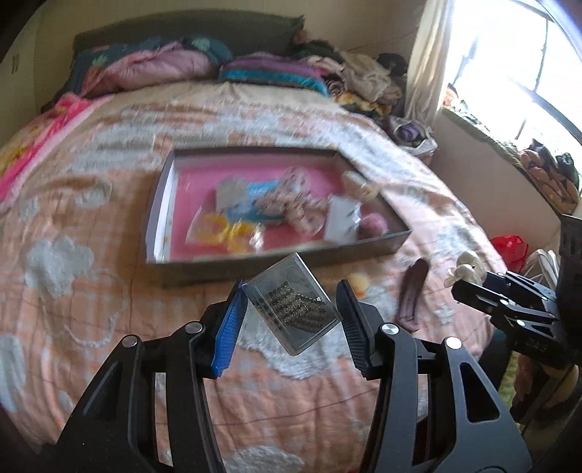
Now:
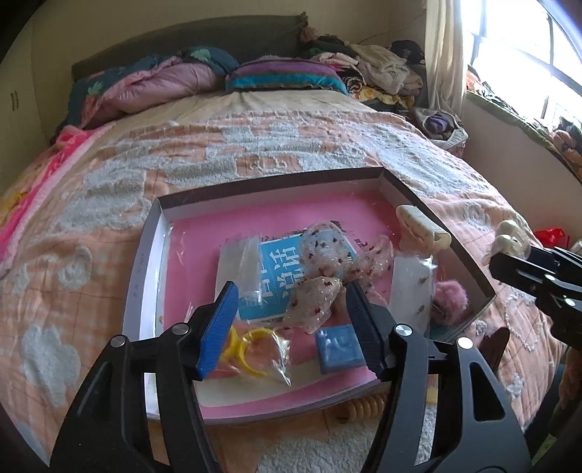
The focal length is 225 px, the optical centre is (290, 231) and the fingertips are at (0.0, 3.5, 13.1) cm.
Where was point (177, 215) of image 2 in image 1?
[184, 164]
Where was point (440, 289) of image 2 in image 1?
[364, 219]
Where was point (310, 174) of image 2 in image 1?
[283, 148]
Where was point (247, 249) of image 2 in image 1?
[236, 188]
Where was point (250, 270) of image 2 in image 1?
[238, 199]
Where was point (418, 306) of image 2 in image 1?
[347, 228]
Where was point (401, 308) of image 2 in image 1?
[335, 227]
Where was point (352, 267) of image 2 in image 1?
[305, 203]
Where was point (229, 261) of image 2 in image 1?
[223, 194]
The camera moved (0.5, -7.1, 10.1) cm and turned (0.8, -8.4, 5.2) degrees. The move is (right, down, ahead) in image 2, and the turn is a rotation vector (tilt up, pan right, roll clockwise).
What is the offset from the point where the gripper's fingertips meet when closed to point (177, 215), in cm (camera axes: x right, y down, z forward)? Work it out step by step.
In image 1: (184, 164)
Lens distortion: too large to triangulate
Depth by eye ≈ 24.1 cm
Right of the camera ≈ -13.3 cm
Down from the camera ≈ -2.0 cm
Offset = (right, down, depth) - fingertips = (-13.3, -2.0, 24.1) - (0.0, 3.5, 13.1) = (-13.3, -5.5, 11.0) cm
Would closing now pinch that exact spot? no
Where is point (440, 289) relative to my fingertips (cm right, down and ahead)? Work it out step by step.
In image 1: (364, 219)
Lens distortion: too large to triangulate
Depth by eye ≈ 15.3 cm
Right of the camera ≈ 12.6 cm
Down from the camera ≈ 4.9 cm
Offset = (right, down, depth) - fingertips = (12.6, 4.9, 15.3) - (0.0, 3.5, 13.1) = (12.6, 1.4, 2.2) cm
Would closing now pinch that exact spot? no
